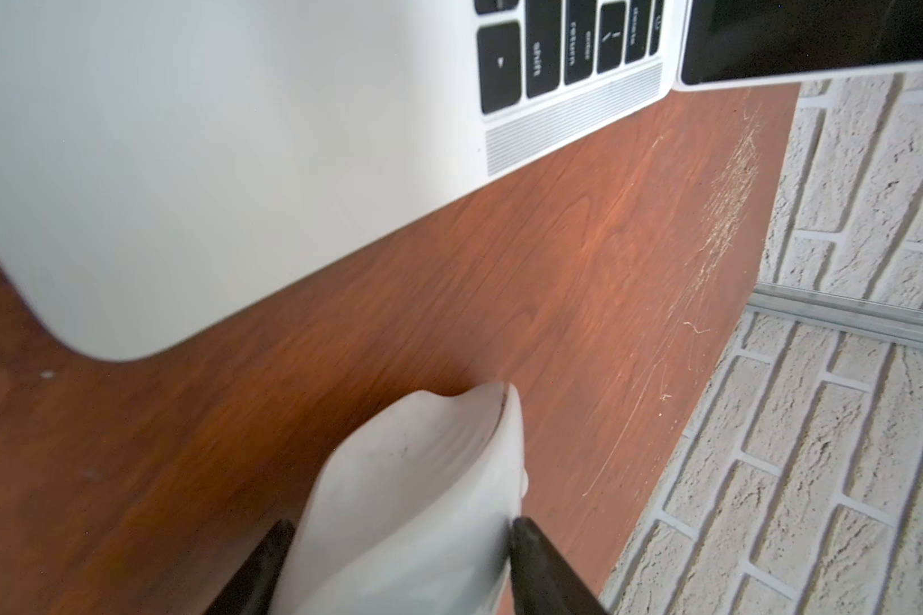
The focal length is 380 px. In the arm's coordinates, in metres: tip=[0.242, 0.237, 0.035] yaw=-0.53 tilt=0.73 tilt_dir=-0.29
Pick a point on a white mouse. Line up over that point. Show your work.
White mouse: at (413, 463)
Spot straight below the gripper: (411, 543)
Offset right in the picture ~ -0.001 m
Offset up in the picture ~ 0.023 m
Picture right, in the arm's axes = (cos(yaw), sin(yaw)) = (cos(-0.53), sin(-0.53)) = (0.863, -0.506)
Picture up, in the arm's axes = (-sin(yaw), cos(yaw)) = (0.506, 0.863)
Move = offset right * picture right + offset up * picture up = -0.001 * (0.863, -0.506) + 0.023 * (0.506, 0.863) = (0.011, 0.020) m
Target = tip + move = (0.242, 0.237) + (0.011, 0.020) = (0.253, 0.257) m
Distance to move = sqrt(0.011**2 + 0.020**2) = 0.023 m
Lined up before moving (within 0.02 m)? 0.023 >= 0.02, so no
